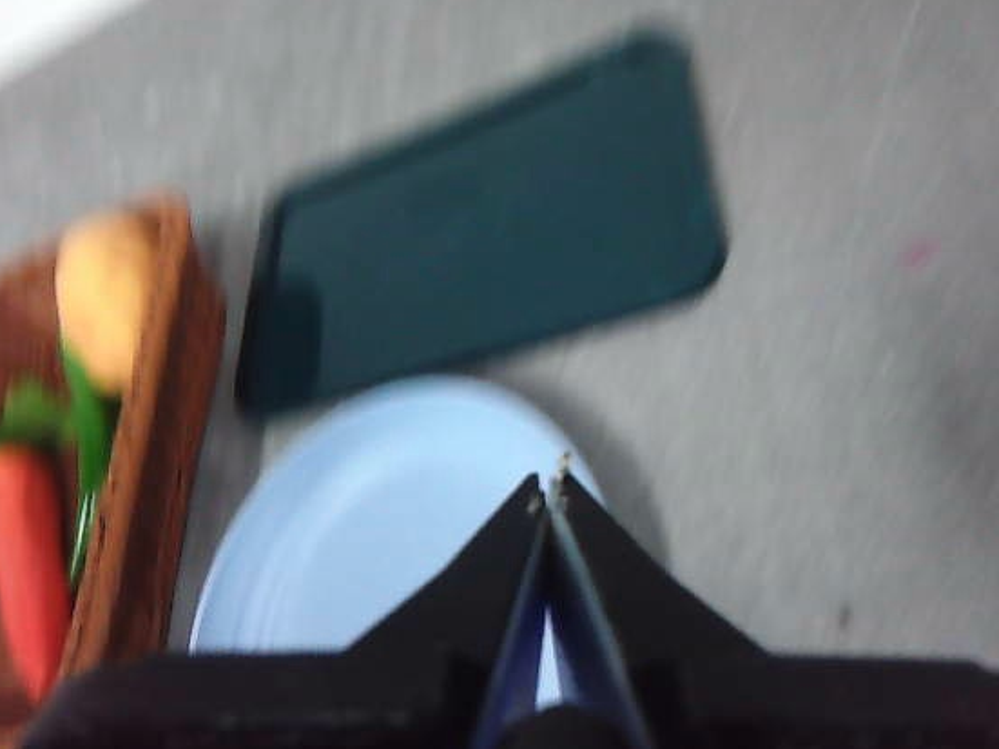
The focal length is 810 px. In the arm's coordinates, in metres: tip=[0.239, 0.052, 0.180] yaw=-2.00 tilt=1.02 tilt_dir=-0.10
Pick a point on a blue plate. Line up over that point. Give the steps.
Blue plate: at (374, 514)
Spot straight below the gripper: (807, 702)
Offset right in the image ≈ -0.177 m
Offset up in the image ≈ 0.088 m
Image right, in the arm's axes = (cos(yaw), sin(yaw)) = (cos(-2.00), sin(-2.00)) = (-0.416, -0.909)
Image up, in the arm's axes = (-sin(yaw), cos(yaw)) = (0.909, -0.416)
Move = offset right * image right + offset up * image up = -0.177 * (-0.416, -0.909) + 0.088 * (0.909, -0.416) = (0.154, 0.124) m
Target = tip + move = (0.239, 0.052) + (0.154, 0.124) = (0.393, 0.176) m
Length of the move = sqrt(0.154^2 + 0.124^2) = 0.198 m
Lined up already (within 0.02 m)? 0.198 >= 0.02, so no
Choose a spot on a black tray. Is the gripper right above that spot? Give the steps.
Black tray: at (492, 240)
Spot straight below the gripper: (807, 702)
Offset right in the image ≈ -0.111 m
Offset up in the image ≈ 0.210 m
Image right, in the arm's axes = (cos(yaw), sin(yaw)) = (cos(-2.00), sin(-2.00)) = (-0.416, -0.909)
Image up, in the arm's axes = (-sin(yaw), cos(yaw)) = (0.909, -0.416)
Move = offset right * image right + offset up * image up = -0.111 * (-0.416, -0.909) + 0.210 * (0.909, -0.416) = (0.237, 0.014) m
Target = tip + move = (0.239, 0.052) + (0.237, 0.014) = (0.476, 0.066) m
Length of the move = sqrt(0.237^2 + 0.014^2) = 0.237 m
Lined up (within 0.02 m)? 0.237 >= 0.02, so no
